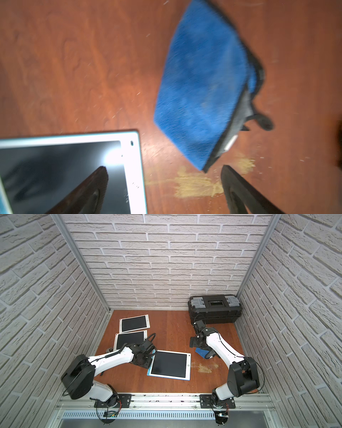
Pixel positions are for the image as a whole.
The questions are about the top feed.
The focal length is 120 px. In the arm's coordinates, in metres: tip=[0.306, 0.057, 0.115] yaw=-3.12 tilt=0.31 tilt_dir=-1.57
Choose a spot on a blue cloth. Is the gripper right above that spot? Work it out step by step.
Blue cloth: at (201, 89)
Where the gripper would land: (166, 135)
Offset right in the image ~ 0.043 m
Offset up in the image ~ 0.060 m
Image right, in the arm's axes = (cos(yaw), sin(yaw)) = (cos(-3.12), sin(-3.12)) = (-1.000, -0.022)
Image up, in the arm's axes = (-sin(yaw), cos(yaw)) = (0.022, -1.000)
Move = offset right * image right + offset up * image up = 0.043 * (-1.000, -0.022) + 0.060 * (0.022, -1.000) = (-0.042, -0.061) m
Target = tip + move = (0.306, 0.057) + (-0.042, -0.061) = (0.264, -0.004) m
Length of the move = sqrt((-0.042)**2 + (-0.061)**2) = 0.074 m
Lined up (within 0.02 m)? 0.074 >= 0.02, so no
